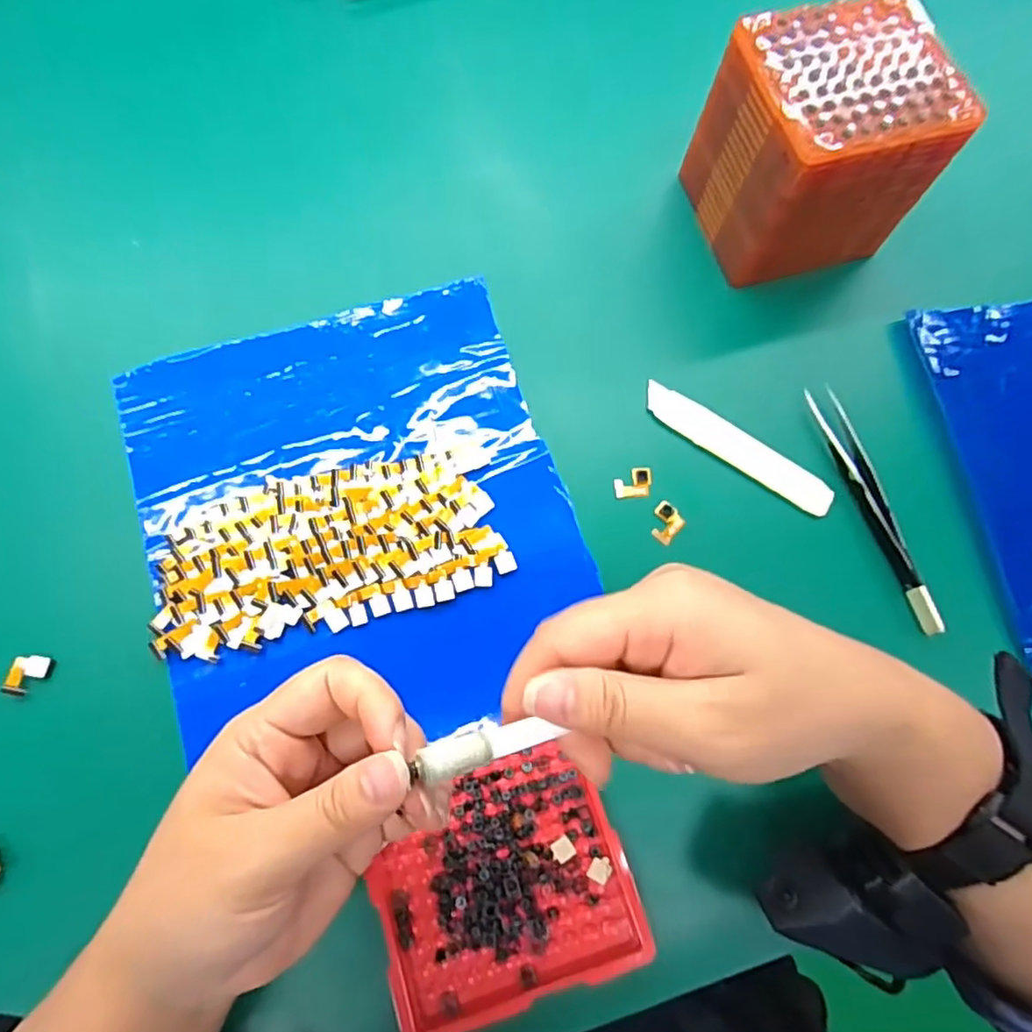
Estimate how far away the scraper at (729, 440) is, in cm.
31.3
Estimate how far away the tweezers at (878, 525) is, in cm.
30.3
